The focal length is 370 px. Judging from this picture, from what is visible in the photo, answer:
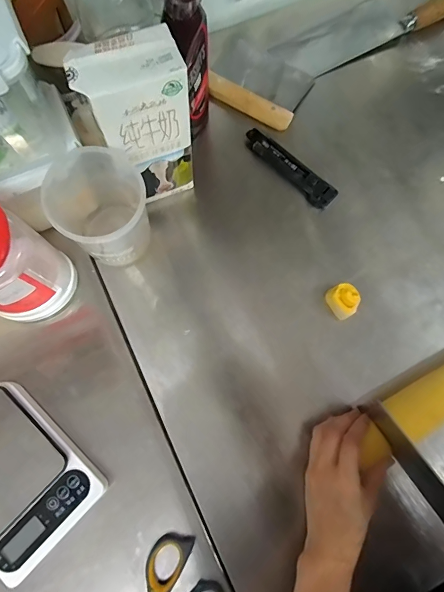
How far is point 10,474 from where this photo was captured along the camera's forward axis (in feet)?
1.300

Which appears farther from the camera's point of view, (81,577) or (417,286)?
(417,286)

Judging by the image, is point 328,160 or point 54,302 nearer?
point 54,302

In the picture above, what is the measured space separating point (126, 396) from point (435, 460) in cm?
37.7

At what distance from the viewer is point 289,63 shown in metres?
0.587

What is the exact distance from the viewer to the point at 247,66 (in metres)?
0.601

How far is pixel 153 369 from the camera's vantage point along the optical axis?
46.3 cm

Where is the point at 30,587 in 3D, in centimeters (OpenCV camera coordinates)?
(-20.3, 31.1, 39.5)

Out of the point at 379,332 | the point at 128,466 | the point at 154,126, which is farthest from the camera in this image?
the point at 379,332

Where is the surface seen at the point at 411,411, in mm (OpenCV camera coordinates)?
(226, 138, 442)

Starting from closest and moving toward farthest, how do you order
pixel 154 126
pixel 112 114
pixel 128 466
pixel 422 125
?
pixel 112 114 < pixel 154 126 < pixel 128 466 < pixel 422 125

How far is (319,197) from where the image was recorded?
508 millimetres

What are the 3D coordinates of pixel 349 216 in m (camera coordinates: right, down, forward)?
(0.174, -0.109, 0.506)

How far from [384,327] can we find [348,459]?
0.593ft

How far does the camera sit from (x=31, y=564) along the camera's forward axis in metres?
0.395

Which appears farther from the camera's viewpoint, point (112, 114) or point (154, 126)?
point (154, 126)

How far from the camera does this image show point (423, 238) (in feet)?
1.654

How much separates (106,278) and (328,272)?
294 mm

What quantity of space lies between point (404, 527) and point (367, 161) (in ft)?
1.533

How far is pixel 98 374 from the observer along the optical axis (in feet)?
1.498

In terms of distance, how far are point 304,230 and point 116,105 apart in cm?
28.3

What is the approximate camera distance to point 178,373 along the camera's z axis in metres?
0.469

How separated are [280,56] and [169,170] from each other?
30.6cm
